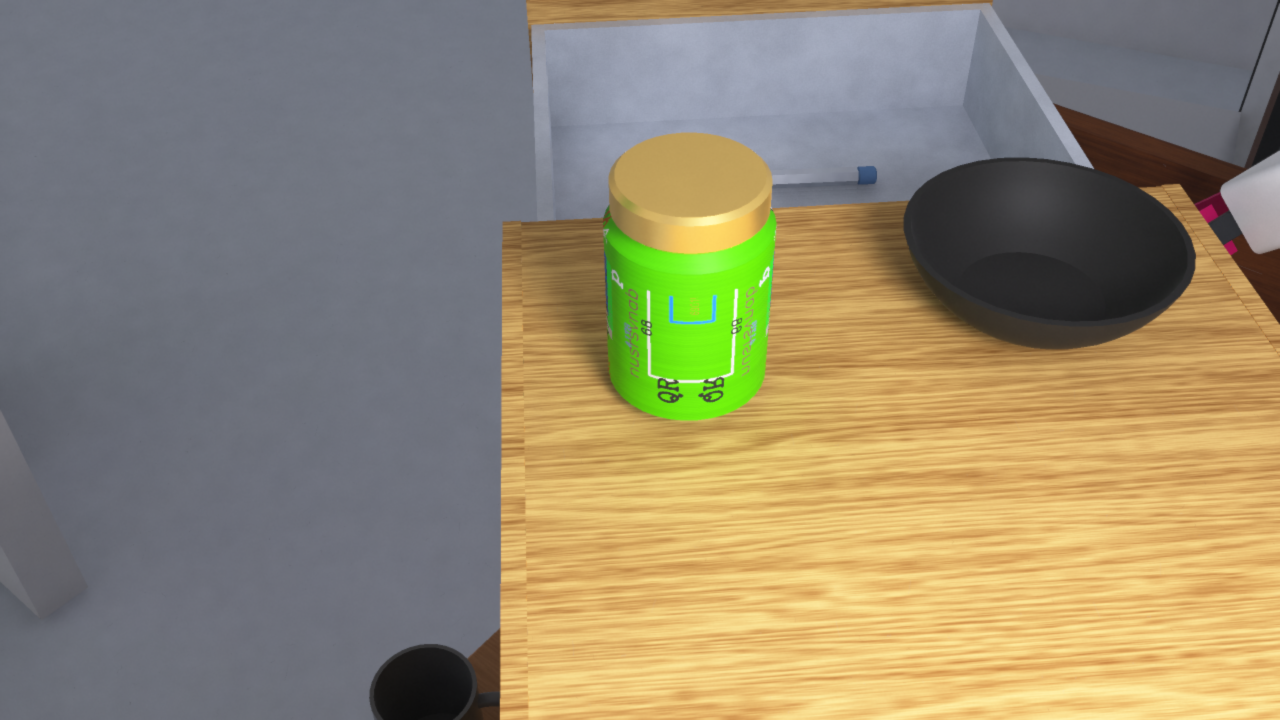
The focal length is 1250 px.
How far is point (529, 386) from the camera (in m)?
0.485
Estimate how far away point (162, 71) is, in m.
3.315
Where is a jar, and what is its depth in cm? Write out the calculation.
Location: (688, 274)
Opposite edges: (690, 133), (690, 420)
Apparent size = 420 − 133 = 287 px
Actual size ≈ 10.4 cm
Distance from the camera = focal length × actual size ÷ apparent size = 1250 × 10.4 ÷ 287 = 45.3 cm
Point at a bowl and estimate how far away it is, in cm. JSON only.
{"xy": [1047, 251], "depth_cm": 53.7}
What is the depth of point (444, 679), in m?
0.902
